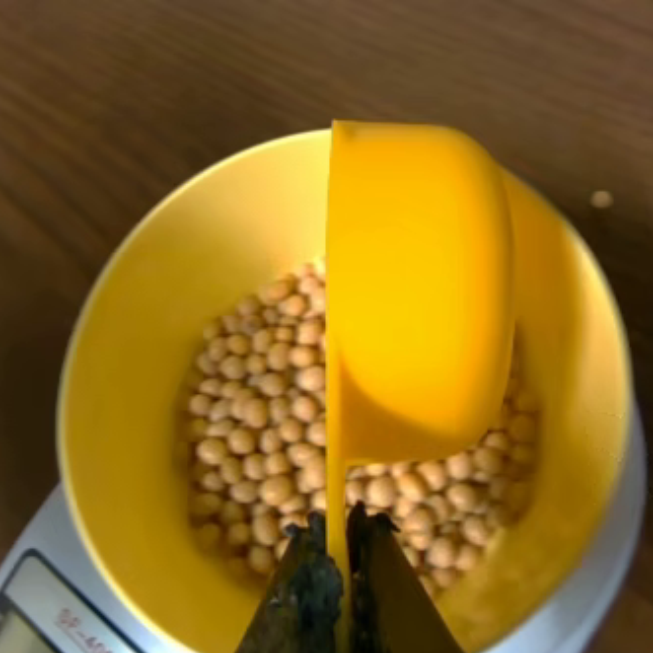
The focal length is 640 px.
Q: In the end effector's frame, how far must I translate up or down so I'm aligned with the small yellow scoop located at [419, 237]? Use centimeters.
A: In the gripper frame, the vertical correction needed to align with the small yellow scoop located at [419, 237] is 4.8 centimetres up.
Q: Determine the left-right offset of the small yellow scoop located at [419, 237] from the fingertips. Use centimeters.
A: Estimate: 1.4 centimetres to the right.
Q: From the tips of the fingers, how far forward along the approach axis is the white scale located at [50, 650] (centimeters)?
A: The white scale: 6.6 centimetres.
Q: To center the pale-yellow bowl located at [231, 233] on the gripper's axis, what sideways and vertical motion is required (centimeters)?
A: To line the gripper up with the pale-yellow bowl located at [231, 233] in its own frame, it should move 2.4 centimetres to the left and 3.0 centimetres up.
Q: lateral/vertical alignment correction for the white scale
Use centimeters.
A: Shift 8.3 centimetres to the left and 9.1 centimetres down.
